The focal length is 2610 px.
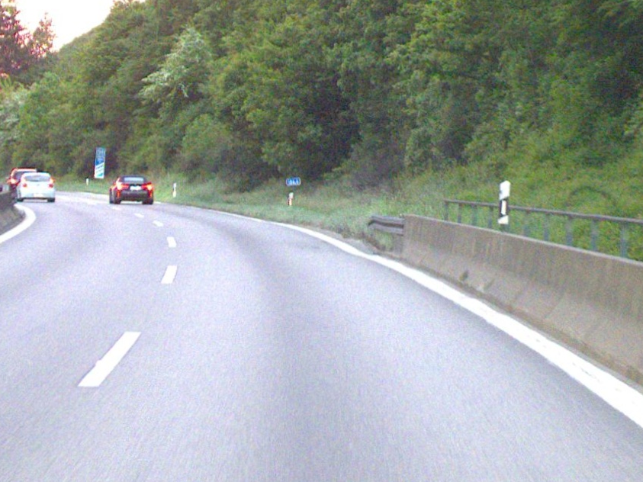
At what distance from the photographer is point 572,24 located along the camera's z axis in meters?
72.5

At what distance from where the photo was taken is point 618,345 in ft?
72.0

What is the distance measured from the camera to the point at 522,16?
239 ft

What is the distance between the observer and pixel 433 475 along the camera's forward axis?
13307mm

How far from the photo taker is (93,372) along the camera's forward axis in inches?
757

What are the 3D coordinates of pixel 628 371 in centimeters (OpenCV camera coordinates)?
(232, 98, 1978)

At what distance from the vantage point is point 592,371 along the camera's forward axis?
19826 millimetres

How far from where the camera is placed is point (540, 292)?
29.3 metres

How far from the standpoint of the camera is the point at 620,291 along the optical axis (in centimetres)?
2352

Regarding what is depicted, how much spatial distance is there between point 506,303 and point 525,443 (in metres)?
14.8

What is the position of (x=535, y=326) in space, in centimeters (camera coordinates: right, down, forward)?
(209, 83, 2552)

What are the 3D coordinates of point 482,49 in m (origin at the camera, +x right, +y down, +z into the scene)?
(4.86, -5.77, 78.91)

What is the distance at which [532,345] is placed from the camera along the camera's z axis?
23.2 meters
